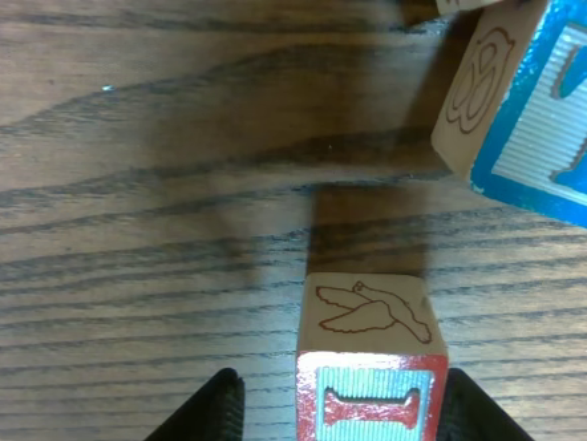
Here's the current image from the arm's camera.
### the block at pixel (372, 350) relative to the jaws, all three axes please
To touch the block at pixel (372, 350), the robot must shift its gripper 0.9cm to the right, 1.6cm up and 0.4cm back.

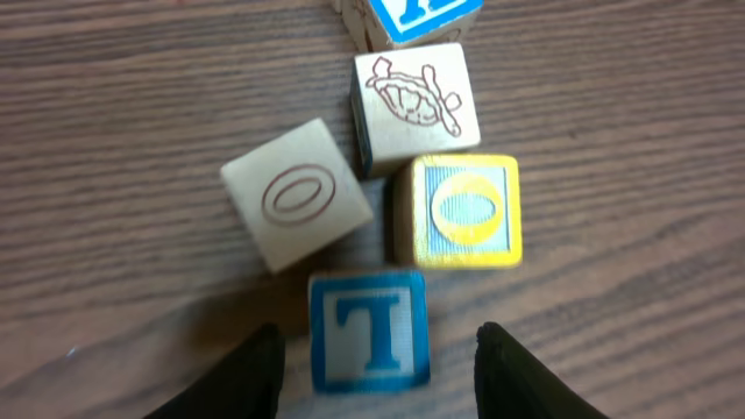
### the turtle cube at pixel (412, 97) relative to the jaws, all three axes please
To touch the turtle cube at pixel (412, 97), the robot must shift its gripper 1.1cm to the right, 5.5cm up and 3.2cm forward.

